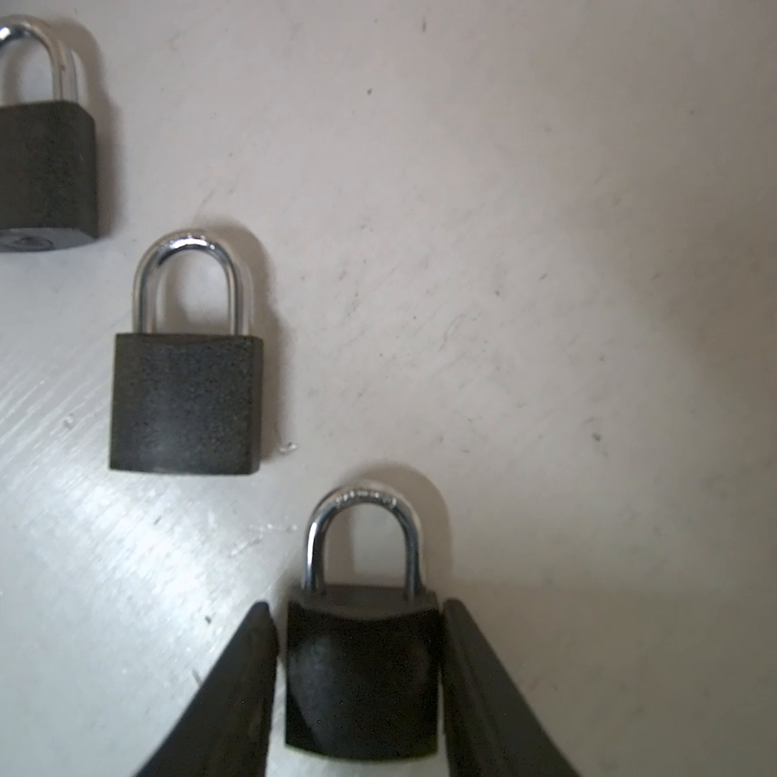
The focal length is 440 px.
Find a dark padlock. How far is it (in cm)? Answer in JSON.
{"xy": [362, 632], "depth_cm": 8.7}
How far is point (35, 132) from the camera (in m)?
0.097
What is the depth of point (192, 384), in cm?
9.2
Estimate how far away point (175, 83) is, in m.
0.106
